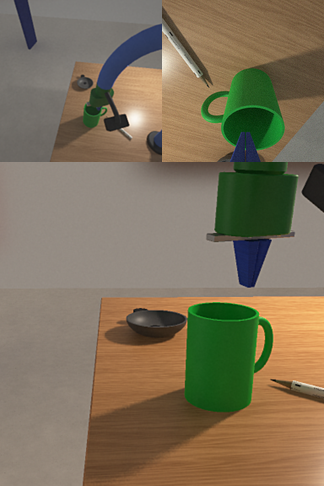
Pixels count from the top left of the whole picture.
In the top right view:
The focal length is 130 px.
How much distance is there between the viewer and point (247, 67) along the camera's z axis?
0.230 m

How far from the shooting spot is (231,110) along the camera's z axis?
0.483 feet

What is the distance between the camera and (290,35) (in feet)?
0.664

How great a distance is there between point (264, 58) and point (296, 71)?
0.198 ft

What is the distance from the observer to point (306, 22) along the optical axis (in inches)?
7.59

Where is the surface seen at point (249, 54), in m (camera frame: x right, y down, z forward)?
(0.011, -0.043, 0.219)

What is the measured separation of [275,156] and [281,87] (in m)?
0.208

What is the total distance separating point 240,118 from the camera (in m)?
0.219

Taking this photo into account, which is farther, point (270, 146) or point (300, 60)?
point (300, 60)

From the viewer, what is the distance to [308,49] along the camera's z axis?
0.692ft

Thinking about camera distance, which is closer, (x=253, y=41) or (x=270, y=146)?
(x=270, y=146)

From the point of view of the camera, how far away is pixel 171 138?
325mm

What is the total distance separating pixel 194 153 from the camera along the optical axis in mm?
350

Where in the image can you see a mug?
(249, 119)

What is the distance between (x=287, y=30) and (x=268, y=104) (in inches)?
4.71

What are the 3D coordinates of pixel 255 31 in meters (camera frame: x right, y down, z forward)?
(0.019, -0.075, 0.202)

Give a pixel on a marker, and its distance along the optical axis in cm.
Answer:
(177, 44), 20.5 cm

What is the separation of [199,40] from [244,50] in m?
0.072
